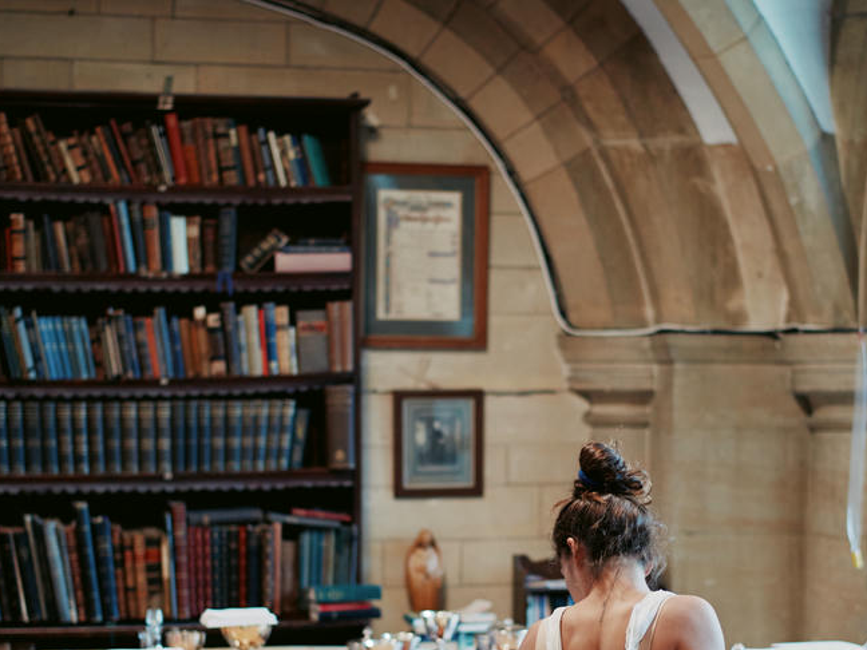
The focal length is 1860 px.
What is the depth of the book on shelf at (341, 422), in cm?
699.6
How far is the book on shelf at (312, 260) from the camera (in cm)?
689.8
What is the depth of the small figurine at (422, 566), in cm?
710.5
